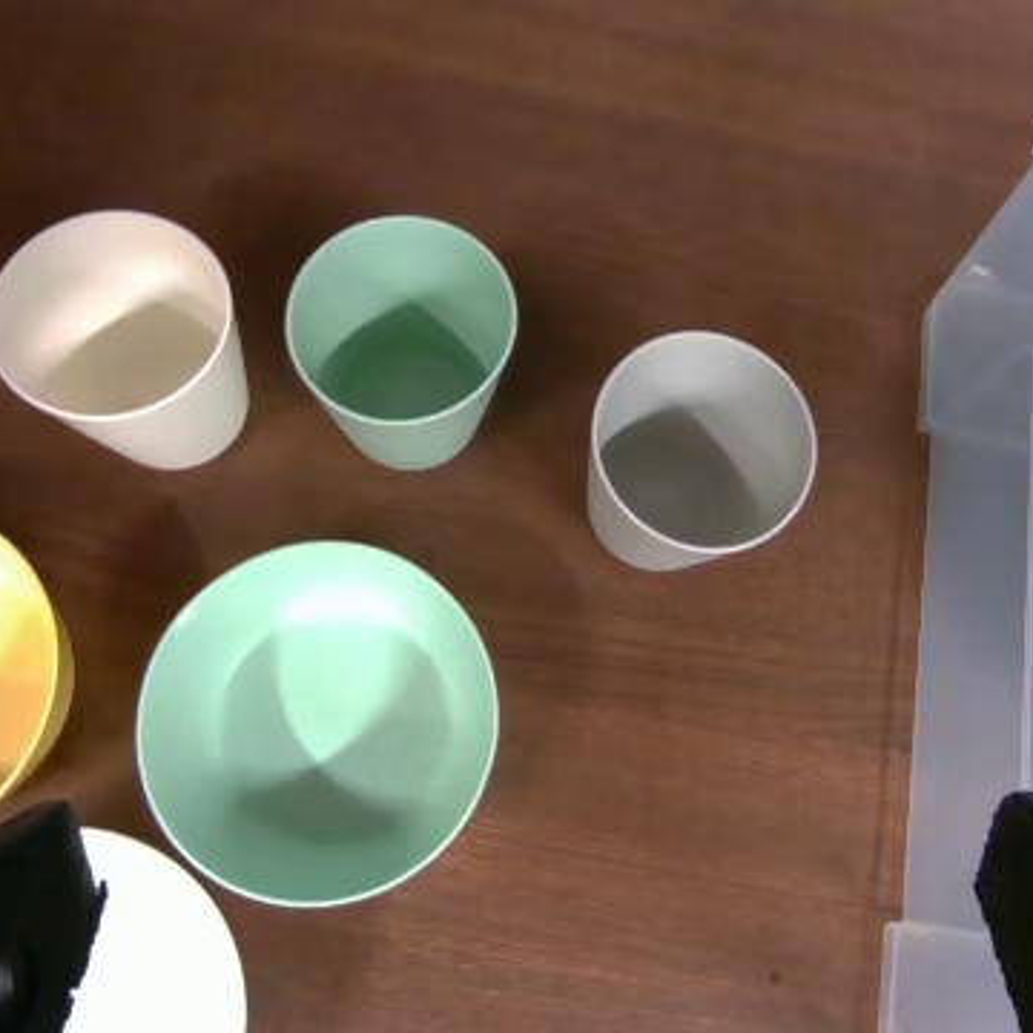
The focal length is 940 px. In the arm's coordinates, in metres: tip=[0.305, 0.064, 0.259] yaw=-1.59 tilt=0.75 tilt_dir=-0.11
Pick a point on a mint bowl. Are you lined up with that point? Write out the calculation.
Mint bowl: pixel (317, 715)
Spot straight below the gripper: (484, 810)
Error right in the image: about -0.065 m
Error up in the image: about 0.034 m
Image right, in the arm's axes = (cos(yaw), sin(yaw)) = (cos(-1.59), sin(-1.59)) = (-0.019, -1.000)
Image up, in the arm's axes = (-sin(yaw), cos(yaw)) = (1.000, -0.019)
Move = error right * image right + error up * image up = -0.065 * (-0.019, -1.000) + 0.034 * (1.000, -0.019) = (0.035, 0.064) m
New position = tip + move = (0.305, 0.064) + (0.035, 0.064) = (0.340, 0.128) m
Length of the move = sqrt(0.035^2 + 0.064^2) = 0.073 m
Lined up (within 0.02 m)? 0.073 >= 0.02, so no
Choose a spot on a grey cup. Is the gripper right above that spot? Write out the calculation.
Grey cup: pixel (698, 446)
Spot straight below the gripper: (484, 810)
Error right in the image: about 0.084 m
Error up in the image: about 0.144 m
Image right, in the arm's axes = (cos(yaw), sin(yaw)) = (cos(-1.59), sin(-1.59)) = (-0.019, -1.000)
Image up, in the arm's axes = (-sin(yaw), cos(yaw)) = (1.000, -0.019)
Move = error right * image right + error up * image up = 0.084 * (-0.019, -1.000) + 0.144 * (1.000, -0.019) = (0.142, -0.087) m
New position = tip + move = (0.305, 0.064) + (0.142, -0.087) = (0.447, -0.023) m
Length of the move = sqrt(0.142^2 + (-0.087)^2) = 0.167 m
Lined up (within 0.02 m)? 0.167 >= 0.02, so no
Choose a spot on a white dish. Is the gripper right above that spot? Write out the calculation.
White dish: pixel (159, 948)
Spot straight below the gripper: (484, 810)
Error right in the image: about -0.111 m
Error up in the image: about -0.047 m
Image right, in the arm's axes = (cos(yaw), sin(yaw)) = (cos(-1.59), sin(-1.59)) = (-0.019, -1.000)
Image up, in the arm's axes = (-sin(yaw), cos(yaw)) = (1.000, -0.019)
Move = error right * image right + error up * image up = -0.111 * (-0.019, -1.000) + (-0.047) * (1.000, -0.019) = (-0.045, 0.112) m
New position = tip + move = (0.305, 0.064) + (-0.045, 0.112) = (0.260, 0.176) m
Length of the move = sqrt((-0.045)^2 + 0.112^2) = 0.121 m
Lined up (within 0.02 m)? 0.121 >= 0.02, so no
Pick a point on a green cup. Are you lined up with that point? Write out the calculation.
Green cup: pixel (394, 340)
Spot straight below the gripper: (484, 810)
Error right in the image: about -0.043 m
Error up in the image: about 0.185 m
Image right, in the arm's axes = (cos(yaw), sin(yaw)) = (cos(-1.59), sin(-1.59)) = (-0.019, -1.000)
Image up, in the arm's axes = (-sin(yaw), cos(yaw)) = (1.000, -0.019)
Move = error right * image right + error up * image up = -0.043 * (-0.019, -1.000) + 0.185 * (1.000, -0.019) = (0.186, 0.039) m
New position = tip + move = (0.305, 0.064) + (0.186, 0.039) = (0.491, 0.103) m
Length of the move = sqrt(0.186^2 + 0.039^2) = 0.190 m
Lined up (within 0.02 m)? 0.190 >= 0.02, so no
